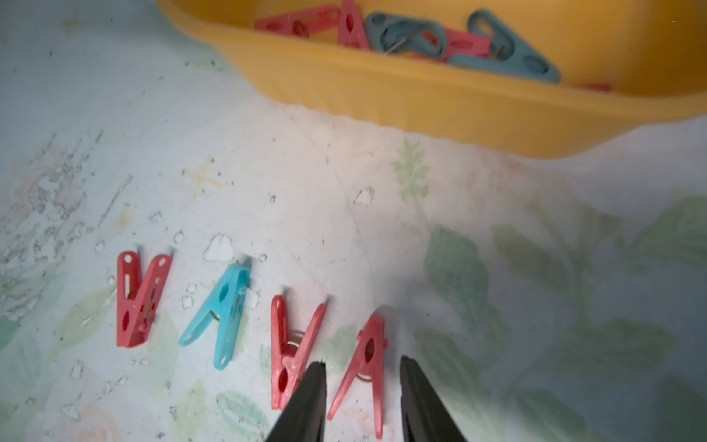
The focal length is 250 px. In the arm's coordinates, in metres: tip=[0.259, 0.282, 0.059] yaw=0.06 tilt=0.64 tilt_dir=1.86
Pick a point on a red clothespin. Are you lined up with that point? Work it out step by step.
Red clothespin: at (366, 361)
Where the gripper would land if lowered straight down: (369, 345)
Gap right in the picture ~ -0.001 m
Gap up in the picture ~ -0.008 m
Picture right, in the arm's axes = (cos(yaw), sin(yaw)) = (cos(0.06), sin(0.06)) = (0.998, 0.060)
Picture up, in the arm's axes = (-sin(yaw), cos(yaw)) = (-0.060, 0.998)
Move = gap right * picture right + gap up * picture up = -0.001 * (0.998, 0.060) + (-0.008) * (-0.060, 0.998) = (-0.001, -0.008) m
Target = tip + move = (0.259, 0.282) + (-0.001, -0.008) = (0.258, 0.274) m
Distance to move = sqrt((-0.001)**2 + (-0.008)**2) = 0.008 m
Lined up (within 0.02 m)? 0.008 < 0.02, so yes
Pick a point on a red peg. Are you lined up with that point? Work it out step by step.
Red peg: at (291, 358)
Where the gripper would land if lowered straight down: (369, 345)
Gap right in the picture ~ -0.043 m
Gap up in the picture ~ -0.008 m
Picture right, in the arm's axes = (cos(yaw), sin(yaw)) = (cos(0.06), sin(0.06)) = (0.998, 0.060)
Picture up, in the arm's axes = (-sin(yaw), cos(yaw)) = (-0.060, 0.998)
Move = gap right * picture right + gap up * picture up = -0.043 * (0.998, 0.060) + (-0.008) * (-0.060, 0.998) = (-0.042, -0.011) m
Target = tip + move = (0.259, 0.282) + (-0.042, -0.011) = (0.217, 0.271) m
Distance to move = sqrt((-0.042)**2 + (-0.011)**2) = 0.043 m
Lined up (within 0.02 m)? 0.043 >= 0.02, so no
